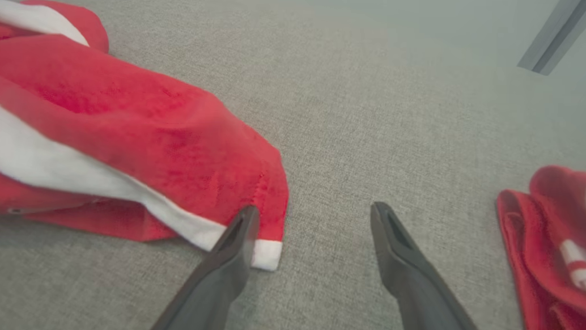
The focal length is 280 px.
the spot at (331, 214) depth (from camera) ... 12.5 cm.
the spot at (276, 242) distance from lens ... 11.1 cm.
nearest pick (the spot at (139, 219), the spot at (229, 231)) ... The spot at (229, 231).
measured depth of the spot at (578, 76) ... 50.7 cm.
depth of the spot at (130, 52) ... 20.1 cm.
